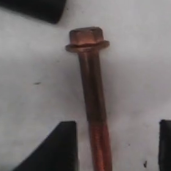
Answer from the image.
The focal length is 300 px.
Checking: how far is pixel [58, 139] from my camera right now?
10.1 cm
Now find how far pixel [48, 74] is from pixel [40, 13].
3.3 cm
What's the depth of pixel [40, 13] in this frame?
14.0 cm
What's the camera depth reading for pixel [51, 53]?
15.7 cm
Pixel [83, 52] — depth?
14.6 cm
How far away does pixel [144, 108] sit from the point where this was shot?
17.6 cm
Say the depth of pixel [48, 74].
15.8 cm
